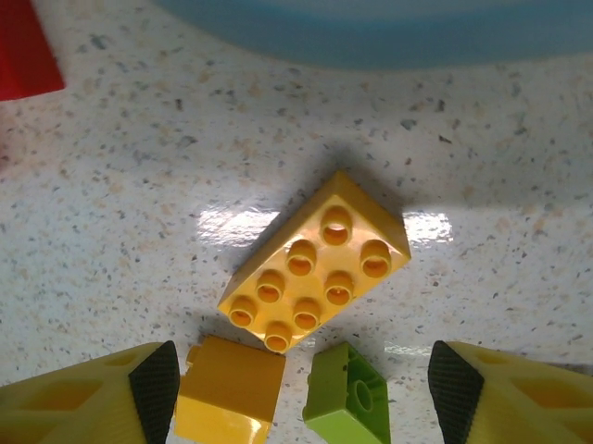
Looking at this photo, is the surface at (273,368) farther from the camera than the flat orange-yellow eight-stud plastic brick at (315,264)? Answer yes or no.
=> Yes
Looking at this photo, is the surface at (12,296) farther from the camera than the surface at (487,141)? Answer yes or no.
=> Yes
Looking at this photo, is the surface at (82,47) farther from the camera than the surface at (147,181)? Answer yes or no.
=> No
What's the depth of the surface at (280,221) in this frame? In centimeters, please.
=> 13.1 centimeters
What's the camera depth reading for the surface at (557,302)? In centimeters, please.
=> 13.0 centimeters
